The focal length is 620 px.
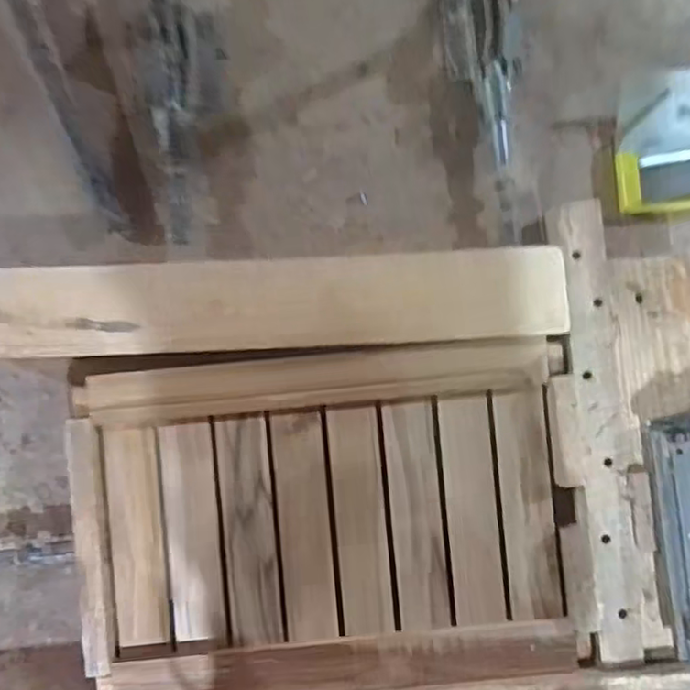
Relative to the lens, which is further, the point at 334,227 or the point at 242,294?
the point at 334,227

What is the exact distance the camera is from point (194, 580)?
557 mm

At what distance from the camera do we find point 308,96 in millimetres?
606

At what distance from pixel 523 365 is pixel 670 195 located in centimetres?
22.6

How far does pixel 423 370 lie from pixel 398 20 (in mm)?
341

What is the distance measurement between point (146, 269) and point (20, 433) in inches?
8.42

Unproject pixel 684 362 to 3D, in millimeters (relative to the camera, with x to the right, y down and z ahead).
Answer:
(309, 16, 557)

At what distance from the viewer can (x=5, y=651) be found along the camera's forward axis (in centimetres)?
58.0

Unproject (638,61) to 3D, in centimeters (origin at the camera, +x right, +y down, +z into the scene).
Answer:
(28.9, -27.8, 62.1)

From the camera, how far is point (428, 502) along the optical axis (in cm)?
56.3

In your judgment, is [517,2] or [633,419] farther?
[517,2]

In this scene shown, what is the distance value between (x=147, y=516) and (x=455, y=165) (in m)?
0.443

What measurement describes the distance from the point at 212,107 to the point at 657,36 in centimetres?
44.2

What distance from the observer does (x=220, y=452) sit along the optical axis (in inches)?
22.34

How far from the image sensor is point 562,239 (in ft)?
1.851

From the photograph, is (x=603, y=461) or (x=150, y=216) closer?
(x=603, y=461)

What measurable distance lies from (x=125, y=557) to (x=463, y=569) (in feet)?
1.018

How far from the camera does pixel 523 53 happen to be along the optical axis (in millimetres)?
623

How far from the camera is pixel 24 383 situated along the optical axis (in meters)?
0.600

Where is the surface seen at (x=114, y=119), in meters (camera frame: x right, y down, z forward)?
(-0.221, -0.215, 0.607)

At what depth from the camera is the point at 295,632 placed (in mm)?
554
